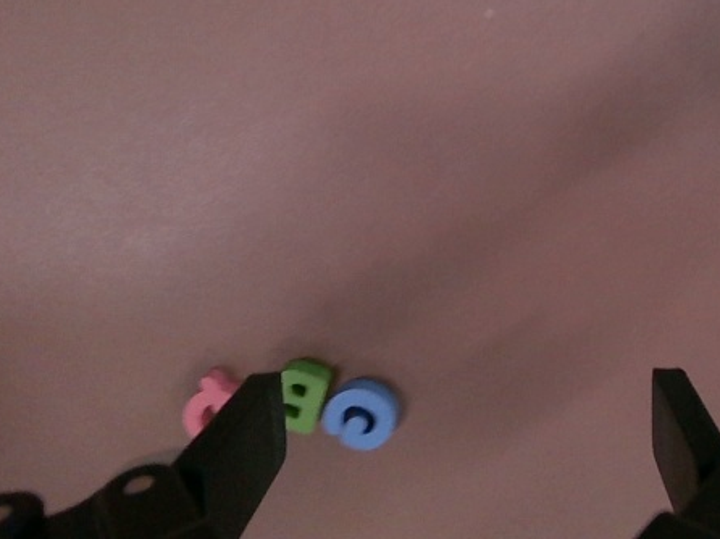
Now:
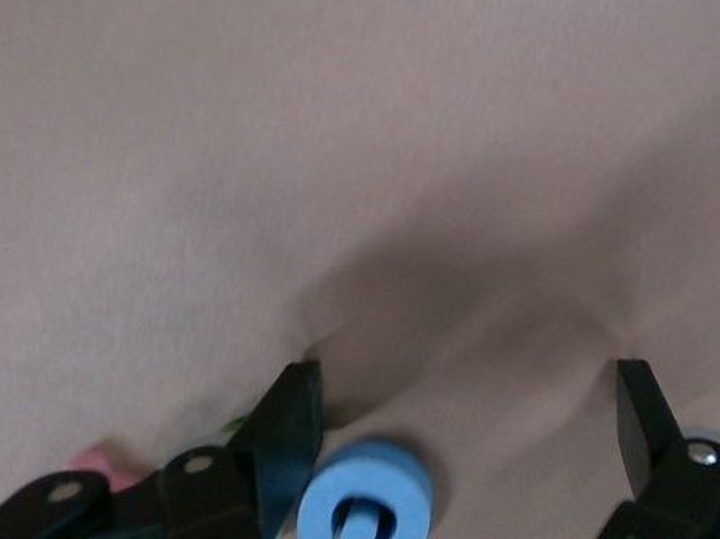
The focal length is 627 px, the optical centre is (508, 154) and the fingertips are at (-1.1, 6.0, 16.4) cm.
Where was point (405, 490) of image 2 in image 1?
[382, 407]
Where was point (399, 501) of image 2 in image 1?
[378, 412]
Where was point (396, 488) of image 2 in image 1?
[377, 405]
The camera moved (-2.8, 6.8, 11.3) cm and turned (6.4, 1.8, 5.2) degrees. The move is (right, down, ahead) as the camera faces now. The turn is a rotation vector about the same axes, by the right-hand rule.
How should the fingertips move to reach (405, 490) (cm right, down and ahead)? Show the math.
Match in image 1: (382, 407)
Lens distortion: small
Without the rotation = (382, 407) rotated by (-6.4, -1.8, -5.2) degrees = (382, 507)
Shift in x = 382 − 405 = -23 px
Pixels from centre = 382 − 508 = -126 px
Depth = (focal length × move right − pixels from centre × move ahead) / shift = (627 × (-2.8) − (-126) × 11.3) / (-23) = (-1755.6 − (-1423.8)) / (-23) = -331.8 / (-23) = 14.4 cm
Right of the camera = (x − centre x) × depth / focal length = (405 − 508) × 14.4 / 627 = -2.4 cm
Down from the camera = (y − centre y) × depth / focal length = (490 − 154) × 14.4 / 627 = 7.7 cm
From the fingertips = (right, down, depth) − fingertips = (-2.4, 7.7, 14.4) − (-1.1, 6.0, 16.4) = (-1.3, 1.7, -2.0) cm
Is that point where the fingertips would close? no
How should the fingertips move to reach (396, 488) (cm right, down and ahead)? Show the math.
Match in image 1: (377, 405)
Lens distortion: small
Without the rotation = (377, 405) rotated by (-6.4, -1.8, -5.2) degrees = (377, 505)
Shift in x = 377 − 396 = -19 px
Pixels from centre = 377 − 508 = -131 px
Depth = (focal length × move right − pixels from centre × move ahead) / shift = (627 × (-2.8) − (-131) × 11.3) / (-19) = (-1755.6 − (-1480.3)) / (-19) = -275.3 / (-19) = 14.5 cm
Right of the camera = (x − centre x) × depth / focal length = (396 − 508) × 14.5 / 627 = -2.6 cm
Down from the camera = (y − centre y) × depth / focal length = (488 − 154) × 14.5 / 627 = 7.7 cm
From the fingertips = (right, down, depth) − fingertips = (-2.6, 7.7, 14.5) − (-1.1, 6.0, 16.4) = (-1.5, 1.7, -1.9) cm
Is that point where the fingertips would close? maybe
